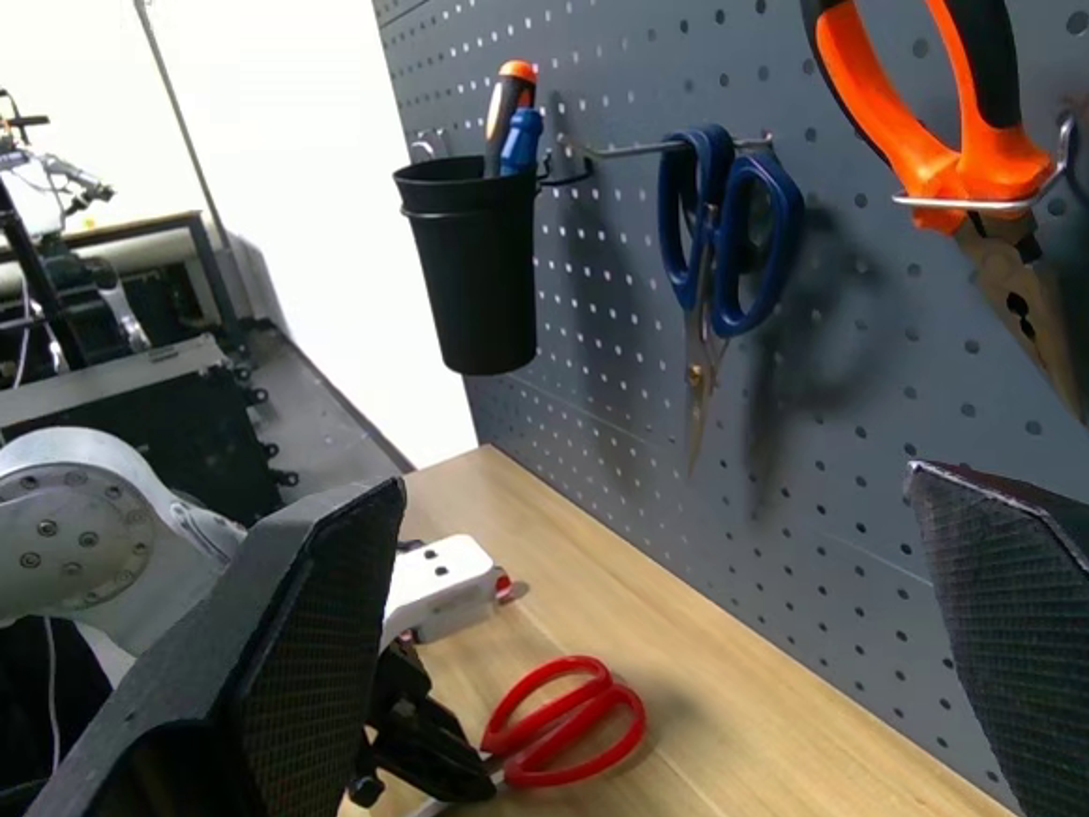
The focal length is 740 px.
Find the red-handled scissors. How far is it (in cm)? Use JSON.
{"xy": [522, 748], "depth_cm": 41.0}
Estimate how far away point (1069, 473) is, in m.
0.241
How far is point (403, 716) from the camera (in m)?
0.351
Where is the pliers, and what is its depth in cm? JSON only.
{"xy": [971, 195], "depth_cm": 19.9}
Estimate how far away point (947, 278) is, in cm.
25.3
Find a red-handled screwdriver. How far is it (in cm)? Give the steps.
Pixel: (514, 92)
Edge pixels: (491, 176), (524, 61)
Span in the image = sqrt((524 - 491)**2 + (176 - 61)**2) = 120 px
Actual span ~ 6.6 cm
Depth = focal length * actual span / span in the image = 740 * 6.6 / 120 = 40.7 cm
